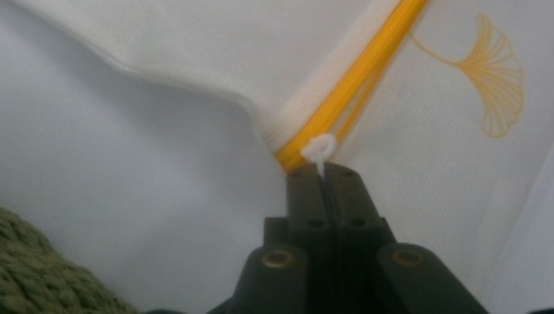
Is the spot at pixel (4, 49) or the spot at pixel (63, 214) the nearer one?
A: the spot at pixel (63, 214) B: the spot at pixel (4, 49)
A
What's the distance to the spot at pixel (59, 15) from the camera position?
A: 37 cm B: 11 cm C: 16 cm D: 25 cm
C
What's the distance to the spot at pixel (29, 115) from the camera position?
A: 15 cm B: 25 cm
A
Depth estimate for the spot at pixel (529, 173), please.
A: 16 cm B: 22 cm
A
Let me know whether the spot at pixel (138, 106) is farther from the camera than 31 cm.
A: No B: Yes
A
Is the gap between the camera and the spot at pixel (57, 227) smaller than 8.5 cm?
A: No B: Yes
A
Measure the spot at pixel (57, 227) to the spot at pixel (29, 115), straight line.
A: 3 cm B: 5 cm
B
